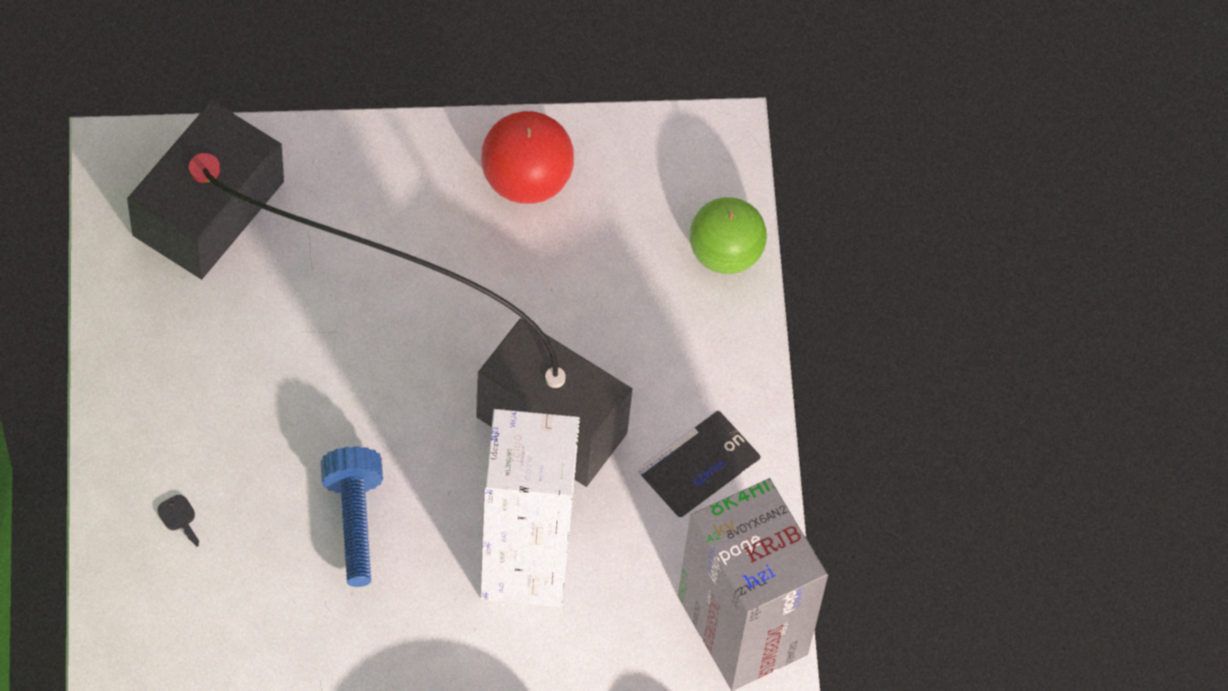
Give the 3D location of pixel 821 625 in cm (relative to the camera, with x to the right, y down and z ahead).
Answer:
(20.4, 27.6, 366.0)

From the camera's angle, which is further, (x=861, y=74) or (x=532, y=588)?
(x=861, y=74)

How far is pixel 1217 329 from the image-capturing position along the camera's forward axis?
3831mm

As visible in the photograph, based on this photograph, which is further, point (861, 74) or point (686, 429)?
point (861, 74)

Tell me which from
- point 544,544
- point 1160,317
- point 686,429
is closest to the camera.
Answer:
point 544,544

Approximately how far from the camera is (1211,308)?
384.1 cm

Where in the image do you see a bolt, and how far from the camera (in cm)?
(353, 486), 289.7 cm

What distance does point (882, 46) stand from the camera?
396.7 centimetres

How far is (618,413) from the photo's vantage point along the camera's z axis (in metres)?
2.90

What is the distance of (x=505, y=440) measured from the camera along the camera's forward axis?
8.948 ft

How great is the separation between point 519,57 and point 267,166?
3.191 ft

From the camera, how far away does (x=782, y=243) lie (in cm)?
385.2

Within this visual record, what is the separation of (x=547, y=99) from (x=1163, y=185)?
0.65 meters

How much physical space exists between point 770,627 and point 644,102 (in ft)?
1.75

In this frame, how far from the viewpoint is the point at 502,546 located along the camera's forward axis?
2800 millimetres

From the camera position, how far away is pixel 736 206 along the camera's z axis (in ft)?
9.84

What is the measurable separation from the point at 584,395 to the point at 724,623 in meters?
0.22

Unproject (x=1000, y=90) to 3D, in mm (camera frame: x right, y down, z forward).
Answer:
(410, -270, 3948)
